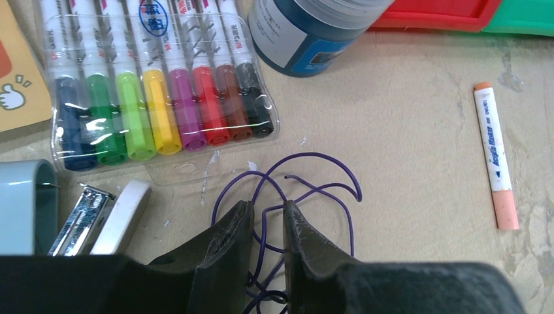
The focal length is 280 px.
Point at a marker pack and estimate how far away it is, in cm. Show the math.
Position in the image: (160, 95)
Edge pixels: (50, 87), (258, 64)
Span in pixels = √((258 - 50)² + (87 - 64)²) = 209 px
Physical span ≈ 9.9 cm
Distance from the camera = focal length · physical span / span in pixels = 280 · 9.9 / 209 = 13.3 cm
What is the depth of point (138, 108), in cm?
13.2
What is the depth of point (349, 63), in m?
0.200
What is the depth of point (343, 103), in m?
0.191
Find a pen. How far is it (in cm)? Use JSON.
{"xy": [139, 140], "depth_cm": 12.9}
